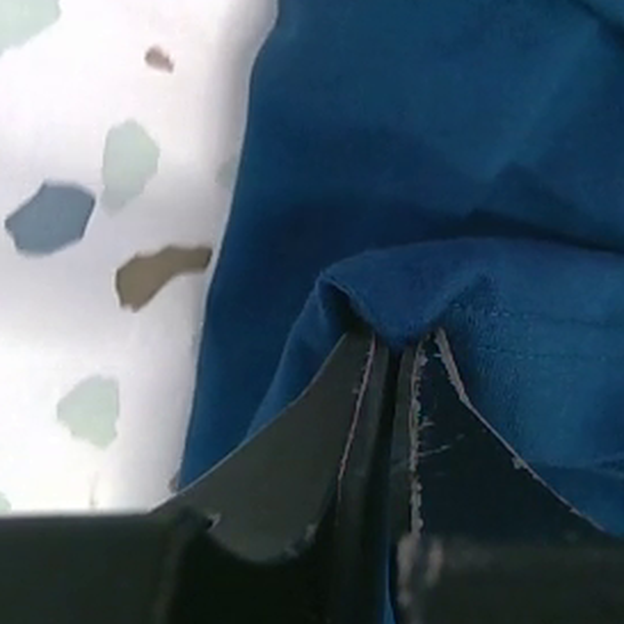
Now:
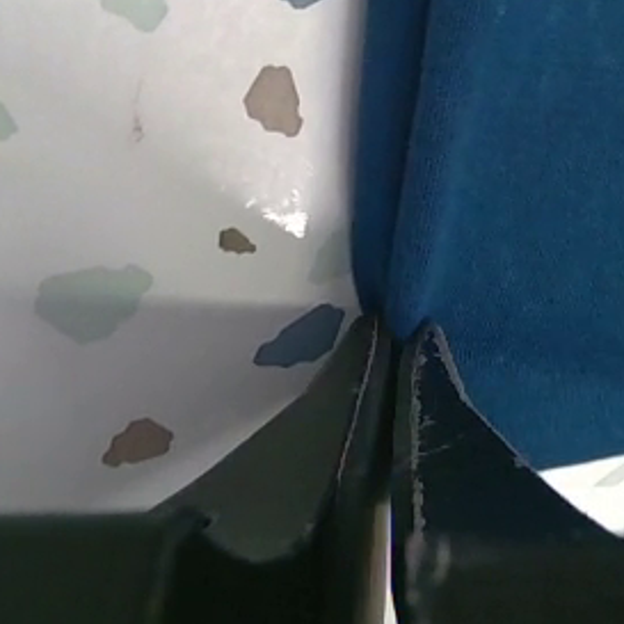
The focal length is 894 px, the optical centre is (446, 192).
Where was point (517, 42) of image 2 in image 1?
hidden
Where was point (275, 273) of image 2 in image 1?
hidden
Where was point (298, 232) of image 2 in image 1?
hidden
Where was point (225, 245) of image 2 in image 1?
hidden
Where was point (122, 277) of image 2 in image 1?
hidden
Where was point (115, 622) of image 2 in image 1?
on the gripper
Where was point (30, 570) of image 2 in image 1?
on the gripper
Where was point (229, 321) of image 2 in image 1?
hidden
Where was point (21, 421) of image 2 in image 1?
out of view
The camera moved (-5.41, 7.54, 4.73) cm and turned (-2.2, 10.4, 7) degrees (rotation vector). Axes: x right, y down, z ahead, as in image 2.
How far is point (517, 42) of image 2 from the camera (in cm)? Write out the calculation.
In image 1: hidden, so can't triangulate
Estimated depth: about 14.4 cm
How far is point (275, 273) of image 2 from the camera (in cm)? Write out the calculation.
In image 1: hidden, so can't triangulate
Estimated depth: about 13.8 cm
